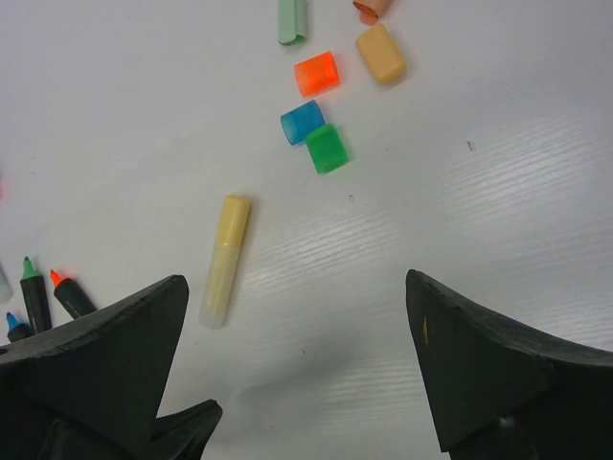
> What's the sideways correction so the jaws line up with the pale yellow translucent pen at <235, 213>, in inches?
left by 2.2 inches
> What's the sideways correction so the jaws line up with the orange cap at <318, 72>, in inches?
right by 0.6 inches
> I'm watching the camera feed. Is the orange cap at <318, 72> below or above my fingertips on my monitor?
above
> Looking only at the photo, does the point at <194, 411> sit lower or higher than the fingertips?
lower
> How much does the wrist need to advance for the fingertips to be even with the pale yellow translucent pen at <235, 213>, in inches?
around 5.3 inches
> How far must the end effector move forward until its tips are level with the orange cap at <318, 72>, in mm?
around 202 millimeters
